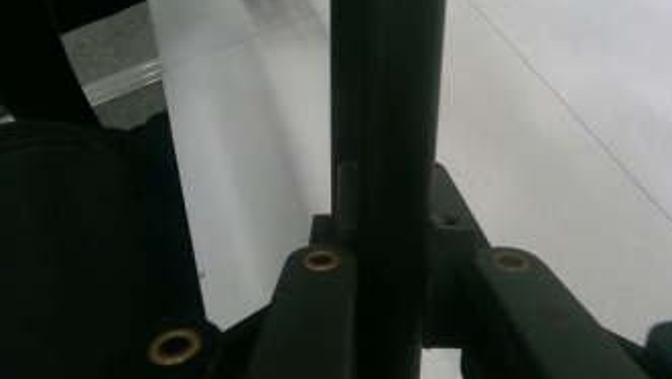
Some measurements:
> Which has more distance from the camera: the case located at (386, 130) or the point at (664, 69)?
the point at (664, 69)
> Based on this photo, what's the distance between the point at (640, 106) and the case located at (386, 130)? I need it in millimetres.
207 mm
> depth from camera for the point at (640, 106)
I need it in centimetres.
21.5 cm
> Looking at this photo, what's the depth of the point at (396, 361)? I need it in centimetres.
8.4 cm
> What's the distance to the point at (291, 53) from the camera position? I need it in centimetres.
27.5 cm
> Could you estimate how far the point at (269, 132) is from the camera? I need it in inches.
9.7 in
